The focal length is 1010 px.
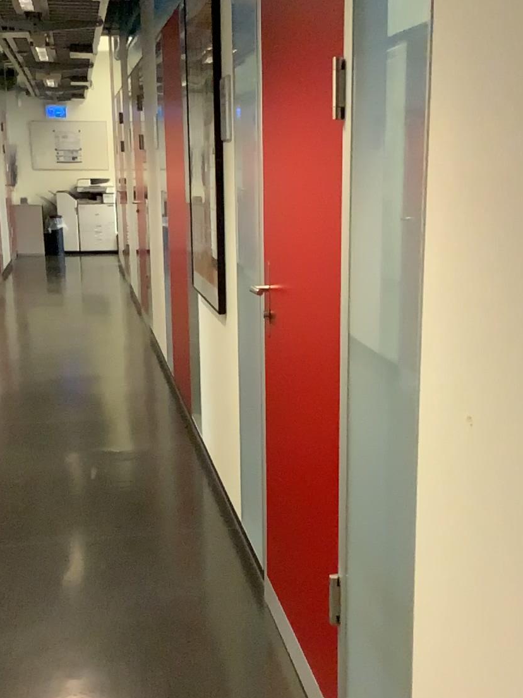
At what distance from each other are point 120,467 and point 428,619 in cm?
330

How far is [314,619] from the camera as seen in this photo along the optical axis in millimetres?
2691

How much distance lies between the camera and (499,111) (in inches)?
52.8

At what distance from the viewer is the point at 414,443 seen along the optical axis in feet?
5.71

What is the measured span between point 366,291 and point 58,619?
173cm

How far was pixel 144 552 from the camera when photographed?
3.75 metres

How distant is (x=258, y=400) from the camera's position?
10.3ft

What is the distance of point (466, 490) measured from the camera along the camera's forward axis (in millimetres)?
1508

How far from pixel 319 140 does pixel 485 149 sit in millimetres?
1181

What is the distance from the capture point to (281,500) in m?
2.94

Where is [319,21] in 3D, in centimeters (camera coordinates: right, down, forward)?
(14, -76, 241)

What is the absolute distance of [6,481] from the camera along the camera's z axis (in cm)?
469

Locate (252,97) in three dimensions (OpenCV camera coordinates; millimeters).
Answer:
(-25, -739, 3025)

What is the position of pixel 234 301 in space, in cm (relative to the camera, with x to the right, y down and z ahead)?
(-10, -17, 361)

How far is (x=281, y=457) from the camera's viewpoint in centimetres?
293

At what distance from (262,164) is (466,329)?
1505 mm
